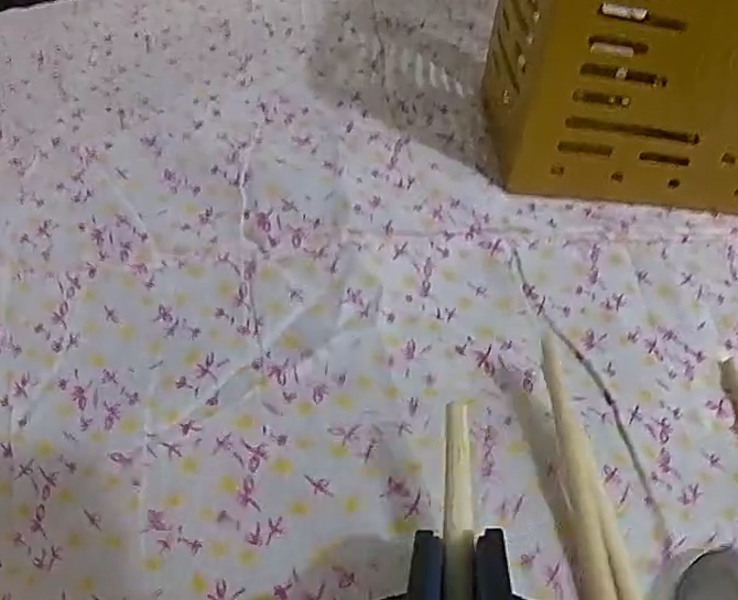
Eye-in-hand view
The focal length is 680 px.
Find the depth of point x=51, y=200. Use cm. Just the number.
22.3

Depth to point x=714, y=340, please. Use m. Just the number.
0.197

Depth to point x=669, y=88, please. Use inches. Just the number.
7.8

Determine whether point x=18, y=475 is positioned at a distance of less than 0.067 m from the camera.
No

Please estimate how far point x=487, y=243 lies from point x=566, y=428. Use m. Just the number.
0.071

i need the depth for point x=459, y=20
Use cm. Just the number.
31.1

